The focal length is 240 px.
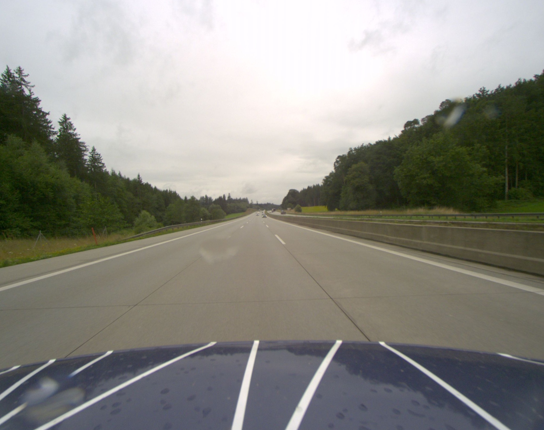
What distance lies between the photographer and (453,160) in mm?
46792

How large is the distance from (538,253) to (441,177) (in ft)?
160

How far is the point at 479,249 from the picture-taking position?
7.40 m

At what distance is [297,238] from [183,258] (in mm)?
8211

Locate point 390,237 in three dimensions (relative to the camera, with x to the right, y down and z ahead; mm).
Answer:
(5595, 1108, 12099)

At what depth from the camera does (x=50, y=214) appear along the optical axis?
103 ft

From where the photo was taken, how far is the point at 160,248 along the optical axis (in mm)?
13242

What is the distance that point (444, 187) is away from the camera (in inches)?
1905

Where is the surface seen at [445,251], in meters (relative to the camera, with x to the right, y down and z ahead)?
(5.76, 1.23, 8.60)

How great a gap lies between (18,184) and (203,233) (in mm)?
24284

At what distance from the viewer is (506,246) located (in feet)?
21.8

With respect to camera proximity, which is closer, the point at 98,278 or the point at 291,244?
the point at 98,278

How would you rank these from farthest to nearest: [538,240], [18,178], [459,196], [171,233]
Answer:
[459,196]
[18,178]
[171,233]
[538,240]

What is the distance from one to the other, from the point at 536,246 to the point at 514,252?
507 millimetres

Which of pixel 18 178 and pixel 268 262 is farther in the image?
pixel 18 178

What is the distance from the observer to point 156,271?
24.6 ft

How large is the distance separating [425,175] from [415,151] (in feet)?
19.8

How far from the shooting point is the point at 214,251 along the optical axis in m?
11.4

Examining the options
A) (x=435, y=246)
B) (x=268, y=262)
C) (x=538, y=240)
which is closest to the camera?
(x=538, y=240)

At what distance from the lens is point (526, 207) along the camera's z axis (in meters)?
56.0

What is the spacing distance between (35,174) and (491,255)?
43.2 meters

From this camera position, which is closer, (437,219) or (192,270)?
(192,270)

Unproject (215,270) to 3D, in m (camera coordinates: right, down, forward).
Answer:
(-1.80, 1.73, 7.53)
